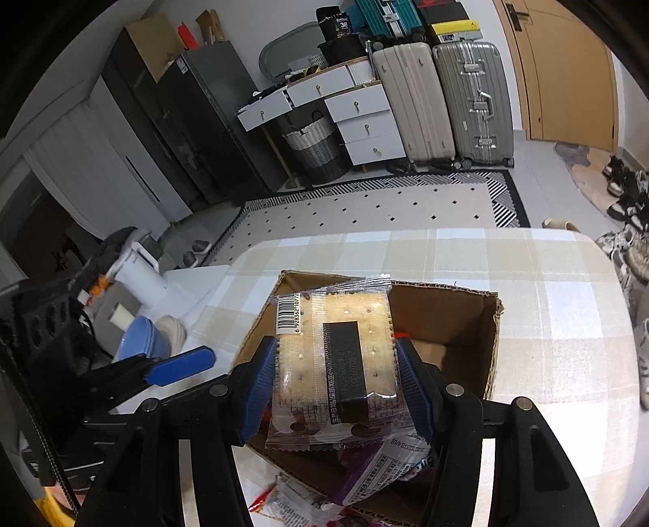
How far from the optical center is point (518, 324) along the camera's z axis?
0.739 ft

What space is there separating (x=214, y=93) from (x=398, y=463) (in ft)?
7.228

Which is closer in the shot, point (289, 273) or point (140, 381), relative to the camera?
point (140, 381)

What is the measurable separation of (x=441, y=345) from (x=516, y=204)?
122.1 cm

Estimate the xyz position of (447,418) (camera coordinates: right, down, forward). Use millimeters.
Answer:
(36, 45, 66)

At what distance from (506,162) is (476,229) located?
4.409ft

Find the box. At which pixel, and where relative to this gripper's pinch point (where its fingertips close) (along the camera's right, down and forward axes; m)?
(458, 320), offset (0.104, -0.003, 0.066)

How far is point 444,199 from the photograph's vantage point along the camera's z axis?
1241 mm

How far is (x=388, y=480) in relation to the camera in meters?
0.104

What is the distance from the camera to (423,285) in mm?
183

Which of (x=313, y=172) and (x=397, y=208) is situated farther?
(x=313, y=172)

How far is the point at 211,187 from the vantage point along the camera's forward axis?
2233 mm

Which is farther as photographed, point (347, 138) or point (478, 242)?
point (347, 138)

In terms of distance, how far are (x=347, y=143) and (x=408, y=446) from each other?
67.86 inches

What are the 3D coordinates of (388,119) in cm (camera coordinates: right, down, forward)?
(31.7, -97.9, 126.0)

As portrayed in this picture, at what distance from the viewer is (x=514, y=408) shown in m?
0.061

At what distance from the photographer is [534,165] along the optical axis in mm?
1121

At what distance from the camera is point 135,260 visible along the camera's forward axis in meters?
0.760
